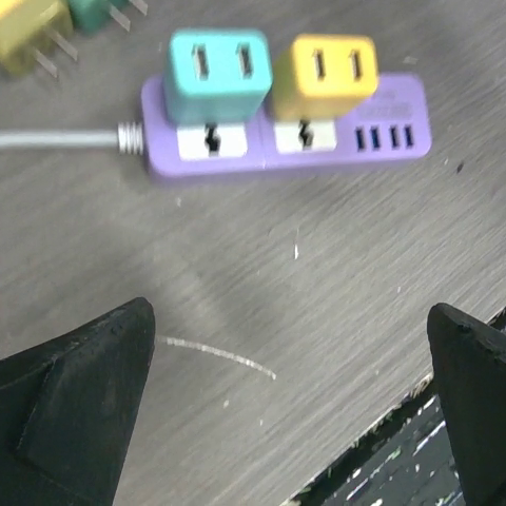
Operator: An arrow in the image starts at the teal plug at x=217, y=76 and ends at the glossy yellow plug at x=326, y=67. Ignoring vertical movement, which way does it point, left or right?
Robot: Right.
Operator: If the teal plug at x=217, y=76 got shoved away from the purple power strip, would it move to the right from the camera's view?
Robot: No.
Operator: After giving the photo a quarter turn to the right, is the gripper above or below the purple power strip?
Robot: Above.
